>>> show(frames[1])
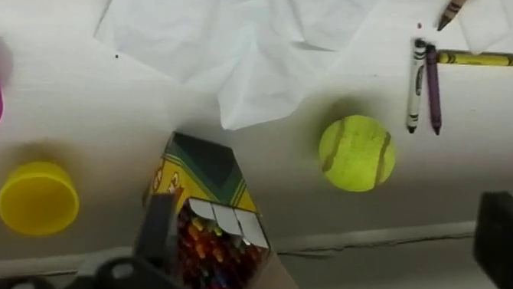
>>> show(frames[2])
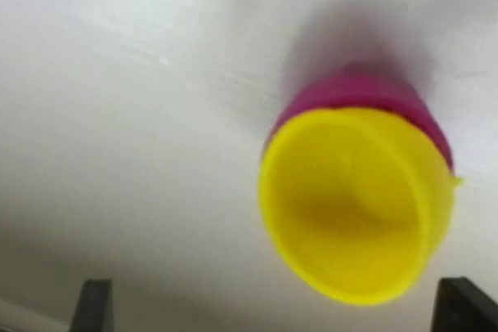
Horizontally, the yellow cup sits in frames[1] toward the left.
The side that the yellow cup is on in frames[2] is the right.
